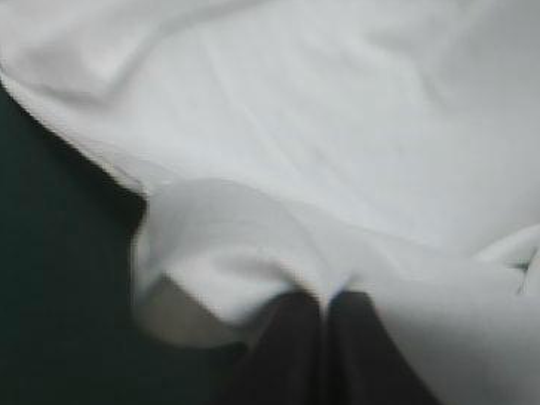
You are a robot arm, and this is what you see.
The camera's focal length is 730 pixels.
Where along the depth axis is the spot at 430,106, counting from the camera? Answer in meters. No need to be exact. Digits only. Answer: 0.46
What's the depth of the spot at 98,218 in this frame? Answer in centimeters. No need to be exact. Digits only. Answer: 44
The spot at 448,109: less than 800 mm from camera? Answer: Yep.
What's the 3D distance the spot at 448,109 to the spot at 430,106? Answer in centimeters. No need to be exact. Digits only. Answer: 1
